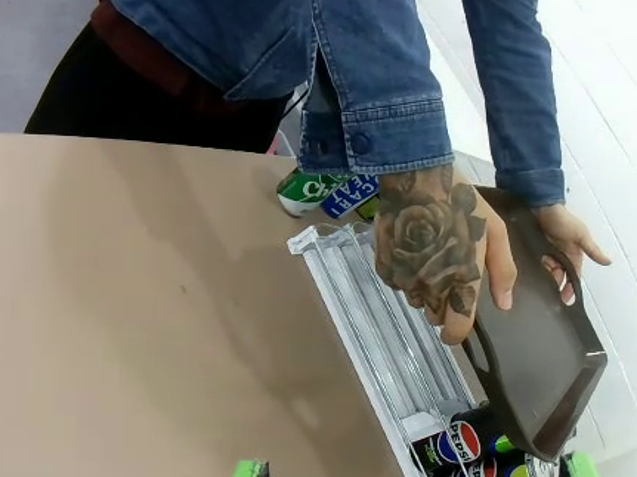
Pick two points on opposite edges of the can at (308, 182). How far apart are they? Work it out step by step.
Actual size ~ 4.6 cm
Edge pixels: (297, 170), (322, 199)
Size in the image = sqrt((322 - 297)**2 + (199 - 170)**2) = 38 px
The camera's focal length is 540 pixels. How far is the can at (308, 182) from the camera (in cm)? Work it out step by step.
Depth = focal length * actual size / size in the image = 540 * 4.6 / 38 = 65.4 cm
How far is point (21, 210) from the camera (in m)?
0.38
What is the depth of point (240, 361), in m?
0.49
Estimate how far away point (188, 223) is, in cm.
51.2
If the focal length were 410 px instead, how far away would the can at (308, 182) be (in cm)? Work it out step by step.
Depth = focal length * actual size / size in the image = 410 * 4.6 / 38 = 49.6 cm
